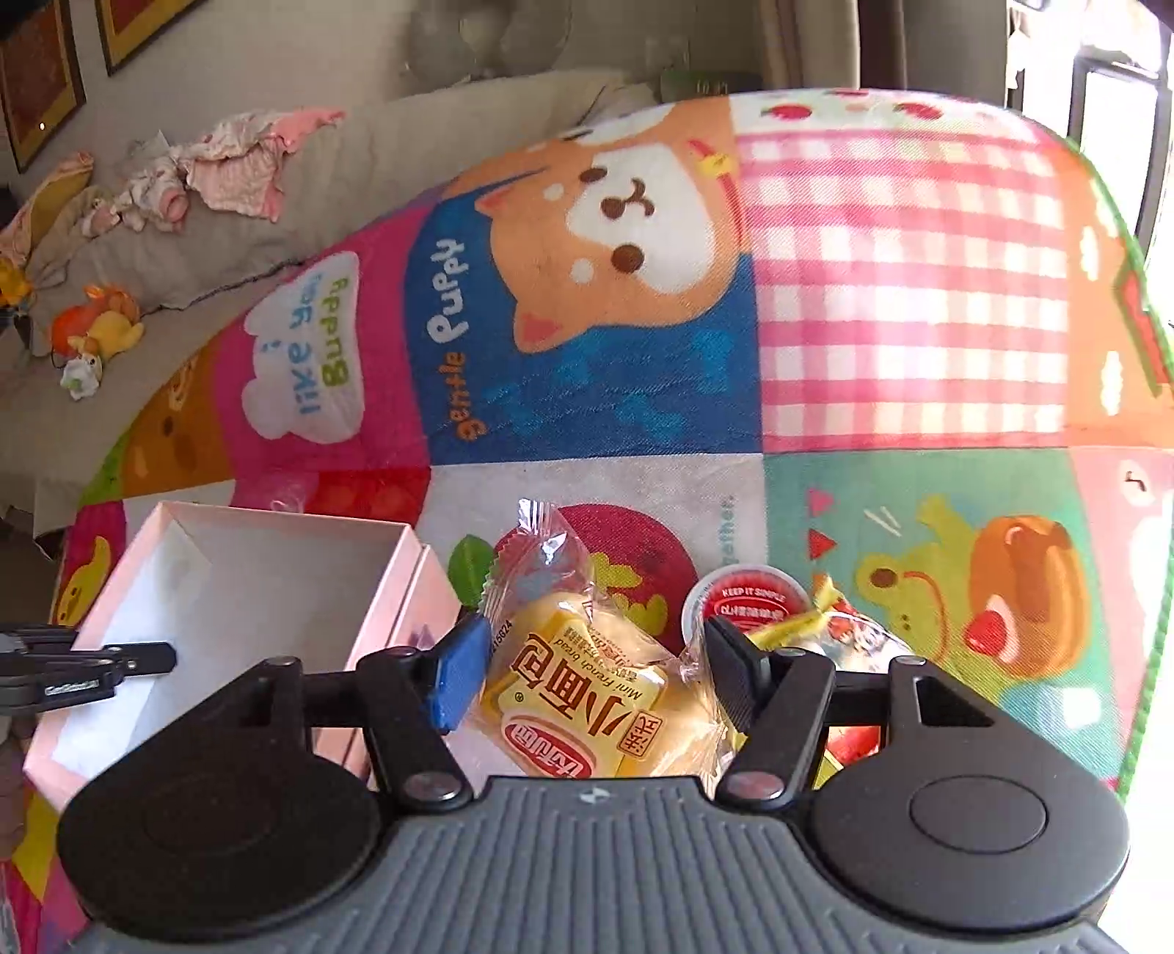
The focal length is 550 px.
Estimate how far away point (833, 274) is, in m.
0.25
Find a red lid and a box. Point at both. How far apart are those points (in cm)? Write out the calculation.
Red lid: at (745, 606), depth ≈ 22.2 cm
Box: at (243, 580), depth ≈ 25.2 cm
Gap in the image plane ≈ 25.5 cm
Depth gap = 25.2 − 22.2 = 3.0 cm
Straight-line distance = √(gap in the image plane² + depth gap²) = √(25.5² + 3.0²) = 25.7 cm
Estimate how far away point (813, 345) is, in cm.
26.8
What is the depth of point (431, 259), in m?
0.30
